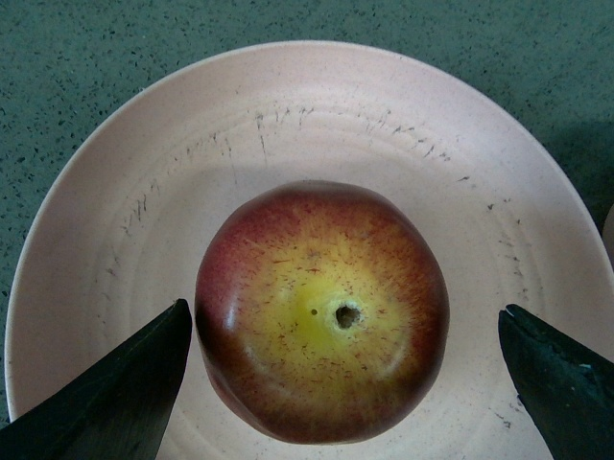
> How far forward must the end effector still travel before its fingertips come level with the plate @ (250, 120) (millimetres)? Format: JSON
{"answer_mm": 107}
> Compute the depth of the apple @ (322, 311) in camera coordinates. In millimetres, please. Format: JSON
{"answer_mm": 91}
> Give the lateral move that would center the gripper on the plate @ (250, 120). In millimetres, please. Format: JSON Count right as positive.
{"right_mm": -35}
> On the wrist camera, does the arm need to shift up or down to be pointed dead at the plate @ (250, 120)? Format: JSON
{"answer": "up"}
